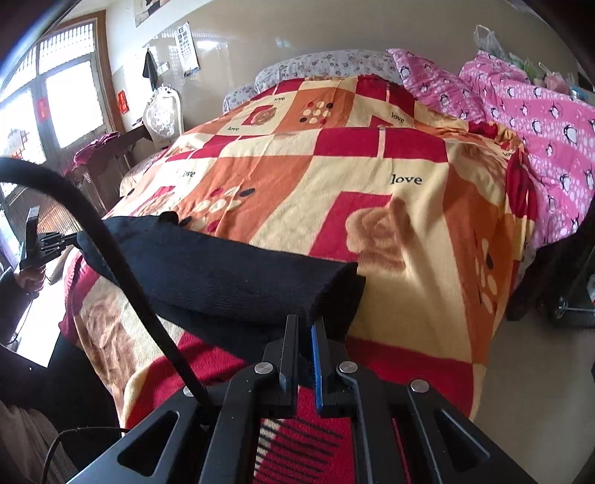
Question: depth from camera for the surface at (116, 179)
Answer: Approximately 181 centimeters

Question: depth from camera for the surface at (373, 122)
Answer: Approximately 71 centimeters

Question: depth from camera for the surface at (209, 364)
Answer: Approximately 17 centimeters

Question: depth from camera for the surface at (468, 206)
Answer: Approximately 28 centimeters

Question: depth from camera for the surface at (220, 424)
Answer: Approximately 5 centimeters

Question: depth from camera for the surface at (471, 218)
Answer: Approximately 27 centimeters

Question: Depth reading at the surface at (430, 280)?
Answer: Approximately 19 centimeters

Question: Not the pixel distance, the real one: how far is the surface at (468, 206) from the surface at (430, 280)?
Answer: Approximately 20 centimeters

